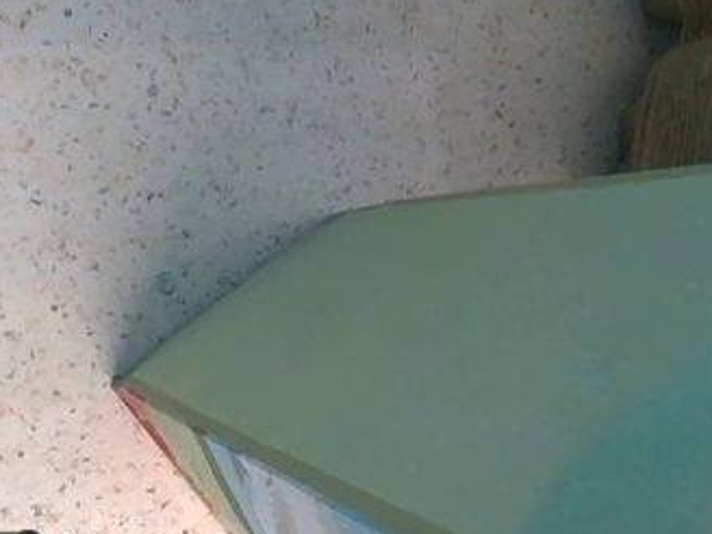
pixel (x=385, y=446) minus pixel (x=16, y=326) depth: -144 mm
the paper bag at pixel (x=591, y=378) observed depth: 126 mm
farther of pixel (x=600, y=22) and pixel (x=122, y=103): Pixel (x=600, y=22)
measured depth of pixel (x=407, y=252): 233 mm
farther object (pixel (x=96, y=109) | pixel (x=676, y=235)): Pixel (x=96, y=109)
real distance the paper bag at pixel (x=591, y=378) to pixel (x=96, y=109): 233 mm
